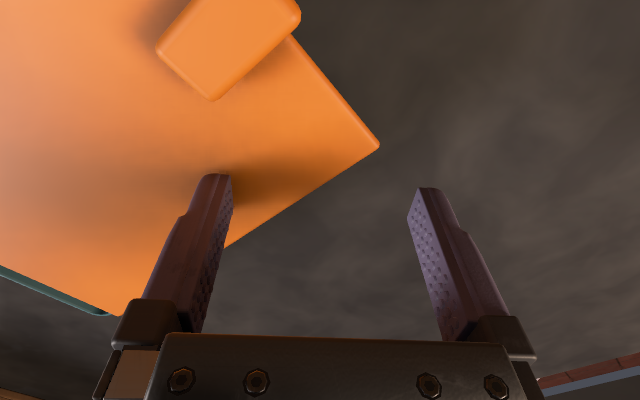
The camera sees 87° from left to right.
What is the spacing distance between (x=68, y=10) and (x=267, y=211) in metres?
0.08

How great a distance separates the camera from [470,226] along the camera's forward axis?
0.671ft

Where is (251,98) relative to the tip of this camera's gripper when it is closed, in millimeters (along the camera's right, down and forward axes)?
(-22, -30, -26)

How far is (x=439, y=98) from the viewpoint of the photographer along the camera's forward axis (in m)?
0.15

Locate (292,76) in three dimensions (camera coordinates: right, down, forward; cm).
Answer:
(-0.8, -3.6, 10.0)

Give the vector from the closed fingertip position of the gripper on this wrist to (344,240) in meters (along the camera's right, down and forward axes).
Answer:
(0.014, 0.026, 0.082)

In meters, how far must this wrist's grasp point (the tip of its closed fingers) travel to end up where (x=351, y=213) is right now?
0.07

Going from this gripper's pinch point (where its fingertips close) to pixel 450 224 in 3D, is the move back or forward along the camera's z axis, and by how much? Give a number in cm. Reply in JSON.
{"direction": "back", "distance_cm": 1.8}

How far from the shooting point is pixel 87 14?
0.09m

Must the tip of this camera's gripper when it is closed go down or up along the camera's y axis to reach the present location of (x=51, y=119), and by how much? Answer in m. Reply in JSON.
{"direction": "up", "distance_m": 0.025}

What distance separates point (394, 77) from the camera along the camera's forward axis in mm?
146

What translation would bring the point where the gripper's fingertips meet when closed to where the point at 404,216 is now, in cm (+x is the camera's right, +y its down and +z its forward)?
(4.8, 1.1, 6.9)

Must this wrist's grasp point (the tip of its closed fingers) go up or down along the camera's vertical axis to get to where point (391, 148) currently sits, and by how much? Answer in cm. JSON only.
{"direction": "up", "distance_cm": 2.4}

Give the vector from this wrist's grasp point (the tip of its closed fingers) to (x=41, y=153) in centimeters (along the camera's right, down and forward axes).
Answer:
(-9.7, -1.5, -1.4)

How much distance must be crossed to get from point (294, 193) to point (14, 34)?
9.2 centimetres

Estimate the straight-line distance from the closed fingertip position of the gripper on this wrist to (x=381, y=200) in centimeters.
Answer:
6.9

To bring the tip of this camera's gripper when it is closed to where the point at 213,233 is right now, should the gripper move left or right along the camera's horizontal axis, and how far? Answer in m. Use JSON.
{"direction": "left", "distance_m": 0.033}

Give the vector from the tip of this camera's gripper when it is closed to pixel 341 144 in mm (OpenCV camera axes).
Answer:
(6, -18, -15)

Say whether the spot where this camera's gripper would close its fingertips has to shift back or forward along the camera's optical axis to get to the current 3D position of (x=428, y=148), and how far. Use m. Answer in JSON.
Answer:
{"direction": "forward", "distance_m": 0.038}

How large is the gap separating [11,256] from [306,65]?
15.8cm
